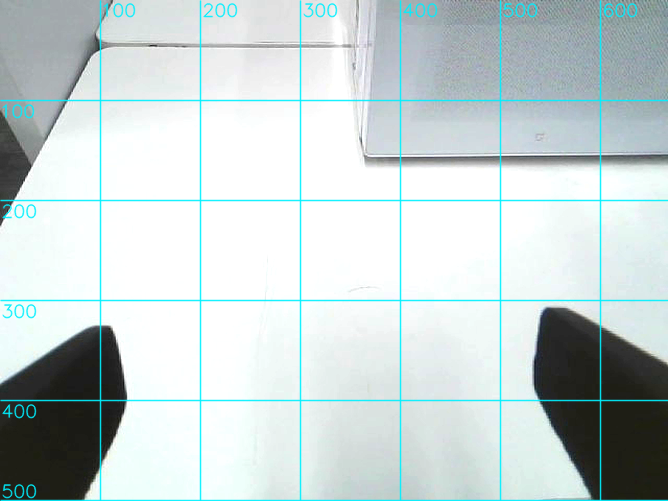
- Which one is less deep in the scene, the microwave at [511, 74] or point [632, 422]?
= point [632, 422]
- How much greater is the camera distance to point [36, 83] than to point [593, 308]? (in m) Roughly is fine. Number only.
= 0.15
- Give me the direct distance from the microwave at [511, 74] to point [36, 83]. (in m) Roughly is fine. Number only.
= 0.51
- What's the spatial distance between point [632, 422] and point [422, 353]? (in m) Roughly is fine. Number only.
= 0.32
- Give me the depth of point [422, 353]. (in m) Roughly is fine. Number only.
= 0.40
